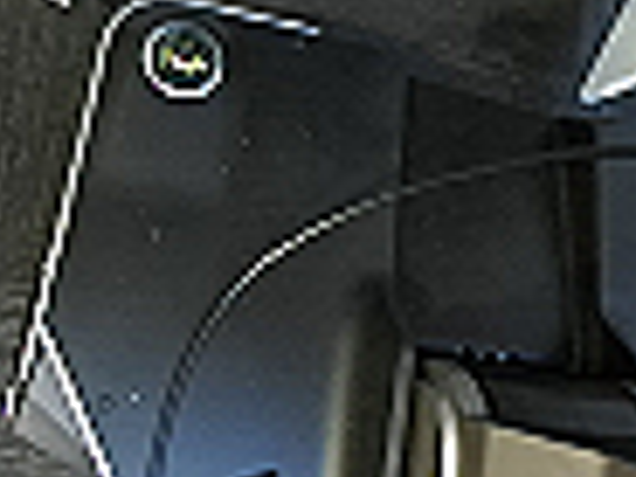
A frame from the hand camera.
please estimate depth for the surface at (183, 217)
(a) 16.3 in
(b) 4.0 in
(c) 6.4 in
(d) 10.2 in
a
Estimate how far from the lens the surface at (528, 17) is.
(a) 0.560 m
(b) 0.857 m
b
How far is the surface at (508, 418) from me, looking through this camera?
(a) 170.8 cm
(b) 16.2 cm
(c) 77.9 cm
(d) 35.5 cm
d
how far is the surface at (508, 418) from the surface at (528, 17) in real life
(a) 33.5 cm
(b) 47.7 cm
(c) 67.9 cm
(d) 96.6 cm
c
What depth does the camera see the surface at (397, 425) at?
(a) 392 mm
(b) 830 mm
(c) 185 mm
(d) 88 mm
a
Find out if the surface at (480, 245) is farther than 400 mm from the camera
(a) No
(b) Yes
b
